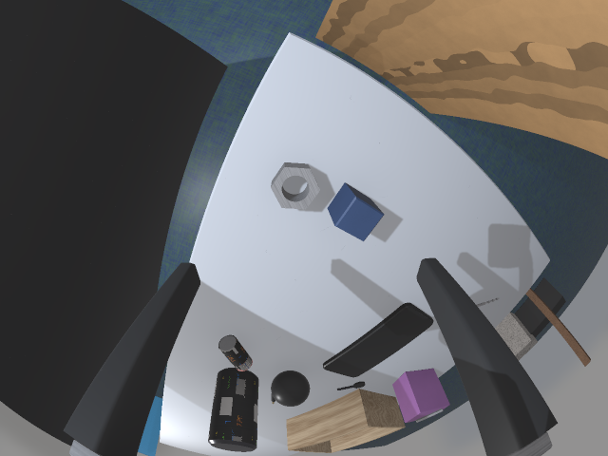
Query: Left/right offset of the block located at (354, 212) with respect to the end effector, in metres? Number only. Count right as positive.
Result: +0.034
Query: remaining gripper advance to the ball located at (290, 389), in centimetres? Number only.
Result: 5.6
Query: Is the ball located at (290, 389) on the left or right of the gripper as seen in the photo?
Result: left
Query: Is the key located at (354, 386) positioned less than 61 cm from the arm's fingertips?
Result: Yep
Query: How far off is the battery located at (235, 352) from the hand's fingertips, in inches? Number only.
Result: 8.5
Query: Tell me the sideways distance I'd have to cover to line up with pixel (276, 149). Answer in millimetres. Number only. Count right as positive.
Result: -23
